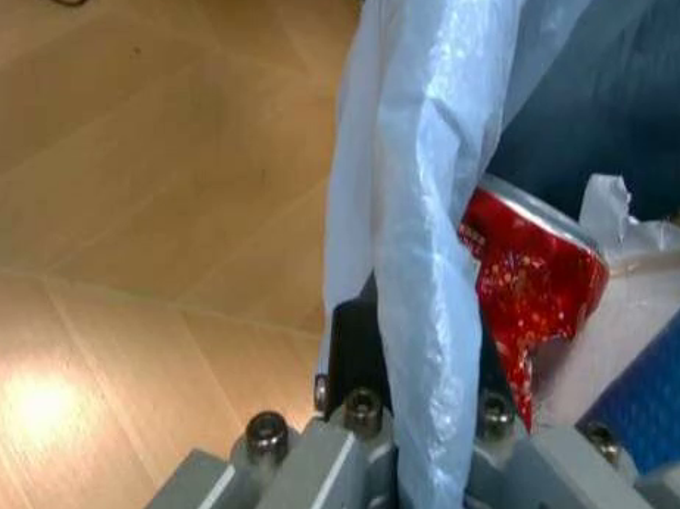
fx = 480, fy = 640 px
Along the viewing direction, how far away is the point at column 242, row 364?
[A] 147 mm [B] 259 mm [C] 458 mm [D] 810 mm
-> D
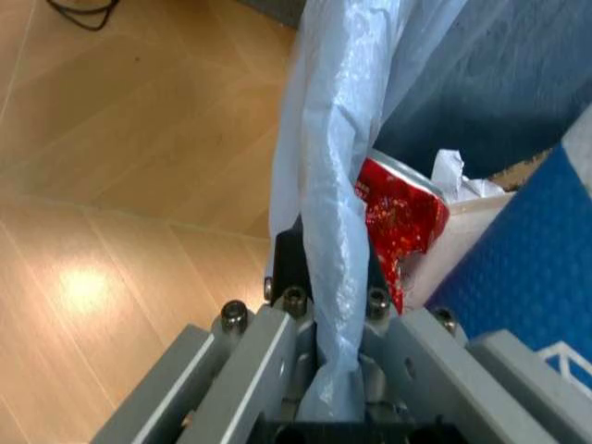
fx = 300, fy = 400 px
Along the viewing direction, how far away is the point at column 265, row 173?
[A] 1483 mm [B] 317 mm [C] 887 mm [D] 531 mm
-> C
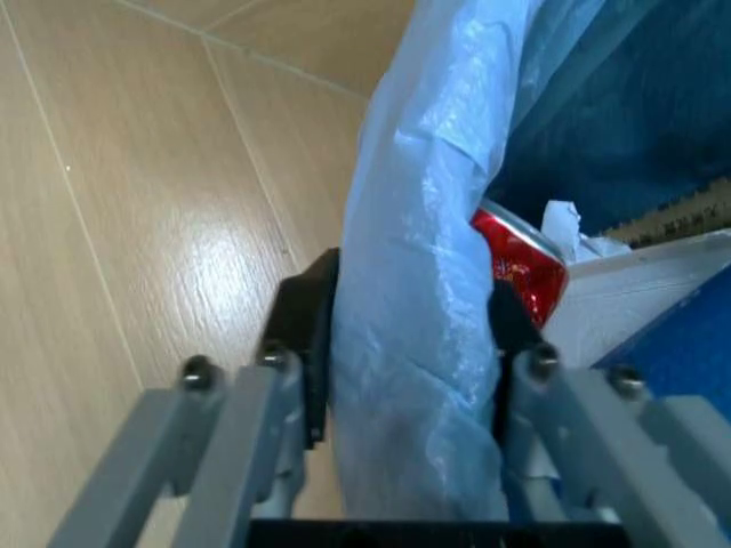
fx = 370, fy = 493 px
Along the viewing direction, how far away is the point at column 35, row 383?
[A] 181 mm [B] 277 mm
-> B
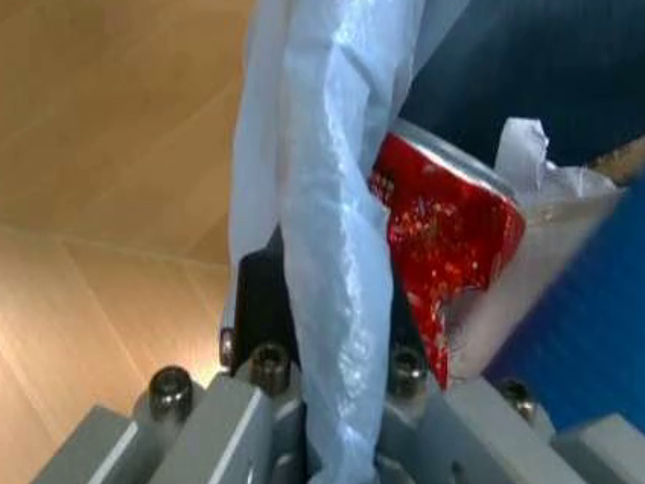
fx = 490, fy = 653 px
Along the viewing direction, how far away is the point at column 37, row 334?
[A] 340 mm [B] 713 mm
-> B
